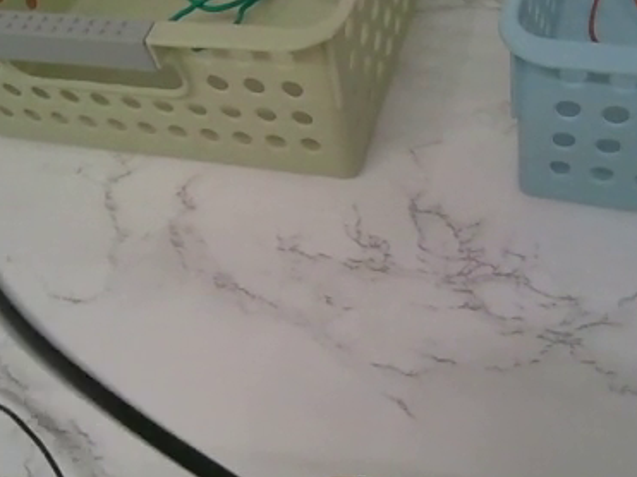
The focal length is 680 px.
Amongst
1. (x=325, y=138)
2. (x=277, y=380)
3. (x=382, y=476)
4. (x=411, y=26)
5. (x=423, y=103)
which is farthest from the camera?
(x=411, y=26)

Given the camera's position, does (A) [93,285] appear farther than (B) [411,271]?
Yes

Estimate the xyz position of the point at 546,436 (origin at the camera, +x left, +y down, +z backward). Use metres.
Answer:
(-0.072, 0.063, -0.209)

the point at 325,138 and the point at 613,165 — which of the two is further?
the point at 325,138

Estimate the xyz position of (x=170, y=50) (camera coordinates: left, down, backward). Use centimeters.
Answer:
(4.8, -6.2, -22.8)

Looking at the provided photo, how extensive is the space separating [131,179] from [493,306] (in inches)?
6.70

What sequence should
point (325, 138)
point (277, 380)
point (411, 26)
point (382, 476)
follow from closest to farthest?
point (382, 476) < point (277, 380) < point (325, 138) < point (411, 26)

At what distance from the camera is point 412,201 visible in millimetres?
272

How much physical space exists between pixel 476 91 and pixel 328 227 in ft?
0.305

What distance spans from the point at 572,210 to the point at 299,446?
13.4 cm

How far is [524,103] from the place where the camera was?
0.215 metres

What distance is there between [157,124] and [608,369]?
0.647 ft

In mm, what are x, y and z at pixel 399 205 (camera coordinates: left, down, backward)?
(-33, -13, -272)

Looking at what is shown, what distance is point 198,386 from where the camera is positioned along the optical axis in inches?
9.61

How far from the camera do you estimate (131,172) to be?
31.2cm

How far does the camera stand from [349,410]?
227mm

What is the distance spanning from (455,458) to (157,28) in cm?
17.0

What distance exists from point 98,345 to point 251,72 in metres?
0.119

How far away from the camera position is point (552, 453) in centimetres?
20.5

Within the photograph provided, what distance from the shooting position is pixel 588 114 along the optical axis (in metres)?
0.207

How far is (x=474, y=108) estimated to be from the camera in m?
0.293

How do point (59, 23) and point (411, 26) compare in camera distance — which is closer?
point (59, 23)

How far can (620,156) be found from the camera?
22.1 cm
